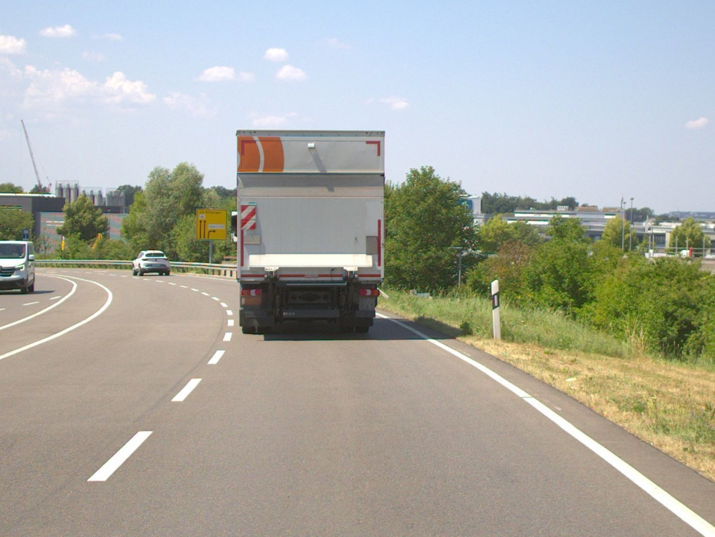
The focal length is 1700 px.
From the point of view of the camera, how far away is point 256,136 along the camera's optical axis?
92.1ft

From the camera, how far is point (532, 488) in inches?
418

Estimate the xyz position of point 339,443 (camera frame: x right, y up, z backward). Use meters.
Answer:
(-0.14, -1.33, -13.05)

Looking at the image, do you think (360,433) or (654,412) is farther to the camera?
(654,412)

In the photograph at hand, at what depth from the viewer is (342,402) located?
16439 millimetres

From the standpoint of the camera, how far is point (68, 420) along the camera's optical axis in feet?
48.9

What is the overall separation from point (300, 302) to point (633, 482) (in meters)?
18.4

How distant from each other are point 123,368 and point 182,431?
7.03 metres

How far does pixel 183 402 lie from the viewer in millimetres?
16585

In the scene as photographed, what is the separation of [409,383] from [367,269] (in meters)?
9.94

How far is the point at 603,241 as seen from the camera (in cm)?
6902

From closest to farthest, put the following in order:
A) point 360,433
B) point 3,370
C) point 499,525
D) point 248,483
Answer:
point 499,525, point 248,483, point 360,433, point 3,370

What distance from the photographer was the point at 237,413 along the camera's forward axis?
1552 cm

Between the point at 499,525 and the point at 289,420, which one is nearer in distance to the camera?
the point at 499,525

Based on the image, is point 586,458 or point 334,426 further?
point 334,426

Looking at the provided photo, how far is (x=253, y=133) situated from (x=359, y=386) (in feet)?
34.0

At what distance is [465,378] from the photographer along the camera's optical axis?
63.9ft

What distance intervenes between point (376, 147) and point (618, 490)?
18.4m

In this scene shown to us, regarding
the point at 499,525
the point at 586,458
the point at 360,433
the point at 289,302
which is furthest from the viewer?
the point at 289,302

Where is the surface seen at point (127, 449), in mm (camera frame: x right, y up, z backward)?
(-1748, -1362, -12887)

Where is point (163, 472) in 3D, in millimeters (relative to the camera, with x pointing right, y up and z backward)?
(-1294, -1350, -11279)

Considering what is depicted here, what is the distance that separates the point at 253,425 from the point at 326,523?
5288 mm

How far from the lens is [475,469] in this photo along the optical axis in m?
11.3
